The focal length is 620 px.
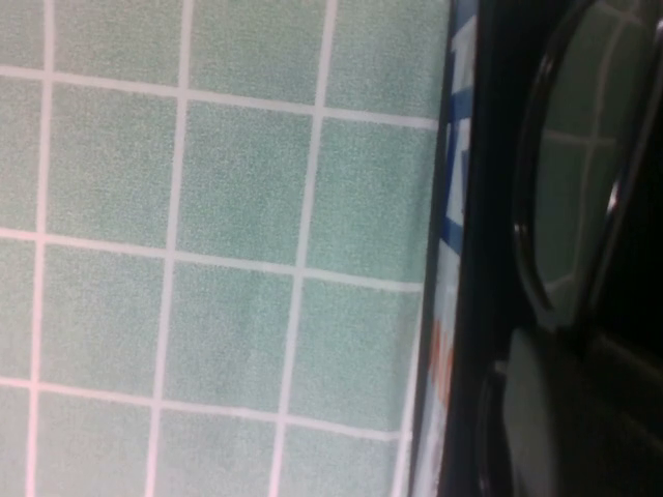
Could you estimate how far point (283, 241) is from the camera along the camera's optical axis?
0.610 feet

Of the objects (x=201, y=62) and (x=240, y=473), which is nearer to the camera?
(x=201, y=62)

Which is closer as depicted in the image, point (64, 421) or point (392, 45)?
point (392, 45)

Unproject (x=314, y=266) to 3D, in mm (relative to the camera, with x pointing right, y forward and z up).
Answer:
(-2, 187, -3)

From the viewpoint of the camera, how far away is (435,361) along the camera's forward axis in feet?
0.585

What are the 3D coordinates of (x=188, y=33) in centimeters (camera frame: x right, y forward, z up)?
(-3.8, 17.7, 6.3)

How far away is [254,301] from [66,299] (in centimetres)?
5.8

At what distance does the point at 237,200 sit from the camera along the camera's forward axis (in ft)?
0.606

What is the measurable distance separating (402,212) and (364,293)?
2.7 centimetres

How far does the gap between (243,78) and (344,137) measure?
3.3 cm

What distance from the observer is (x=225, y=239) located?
0.612ft

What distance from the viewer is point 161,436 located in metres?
0.198

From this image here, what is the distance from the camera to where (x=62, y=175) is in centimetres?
18.6

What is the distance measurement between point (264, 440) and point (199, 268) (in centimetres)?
5.8

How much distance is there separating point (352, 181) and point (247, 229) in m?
0.035

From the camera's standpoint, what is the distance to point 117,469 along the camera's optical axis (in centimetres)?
20.1

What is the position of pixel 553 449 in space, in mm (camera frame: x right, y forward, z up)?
(19, 51, -16)

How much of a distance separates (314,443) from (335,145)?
9.2 cm

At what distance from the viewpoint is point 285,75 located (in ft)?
0.583

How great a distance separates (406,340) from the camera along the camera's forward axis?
18.8cm

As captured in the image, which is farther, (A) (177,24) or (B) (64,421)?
(B) (64,421)
